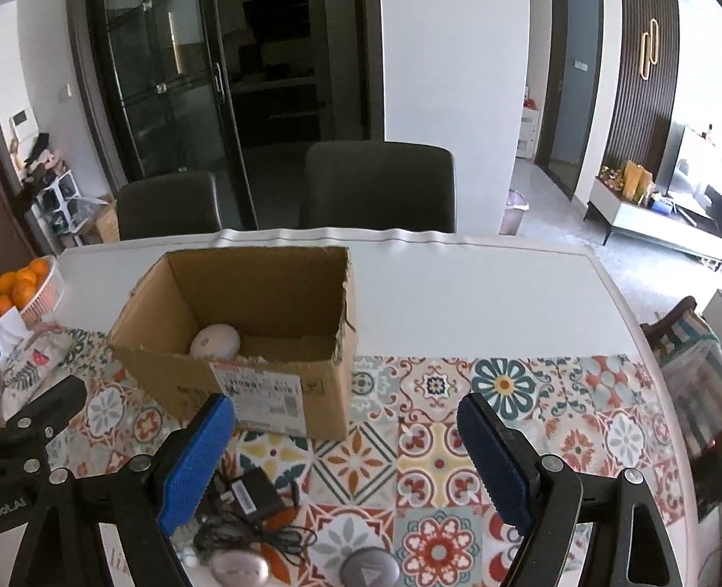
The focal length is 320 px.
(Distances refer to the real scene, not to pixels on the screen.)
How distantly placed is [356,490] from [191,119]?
173.6 cm

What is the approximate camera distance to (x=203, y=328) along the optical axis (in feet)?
1.400

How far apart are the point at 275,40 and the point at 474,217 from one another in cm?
262.9

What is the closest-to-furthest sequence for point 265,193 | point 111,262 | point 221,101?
point 111,262 < point 221,101 < point 265,193

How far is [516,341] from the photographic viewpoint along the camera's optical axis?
0.422 m

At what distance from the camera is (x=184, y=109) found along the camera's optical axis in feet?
4.157

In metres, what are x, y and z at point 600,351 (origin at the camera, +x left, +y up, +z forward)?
(-0.377, -0.085, 0.397)

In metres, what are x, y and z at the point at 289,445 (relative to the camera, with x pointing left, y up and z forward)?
(0.079, -0.169, 0.325)

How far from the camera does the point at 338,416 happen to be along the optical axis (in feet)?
0.911

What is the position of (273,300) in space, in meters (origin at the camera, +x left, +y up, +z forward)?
(0.106, -0.007, 0.380)

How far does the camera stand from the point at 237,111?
2.805 metres

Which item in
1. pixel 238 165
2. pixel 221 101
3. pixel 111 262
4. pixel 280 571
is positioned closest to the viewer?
pixel 280 571

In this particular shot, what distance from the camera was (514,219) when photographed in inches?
69.25

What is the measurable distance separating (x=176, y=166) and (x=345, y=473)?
6.007 feet

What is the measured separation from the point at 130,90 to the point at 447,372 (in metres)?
1.942

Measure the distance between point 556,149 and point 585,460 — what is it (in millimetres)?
3639

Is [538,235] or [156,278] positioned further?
[538,235]

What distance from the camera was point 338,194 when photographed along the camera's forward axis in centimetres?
75.8

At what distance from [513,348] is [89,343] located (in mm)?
709

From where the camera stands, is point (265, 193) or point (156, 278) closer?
point (156, 278)

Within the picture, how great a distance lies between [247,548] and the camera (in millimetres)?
219

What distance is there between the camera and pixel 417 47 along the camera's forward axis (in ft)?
3.191

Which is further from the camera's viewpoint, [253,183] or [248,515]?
[253,183]
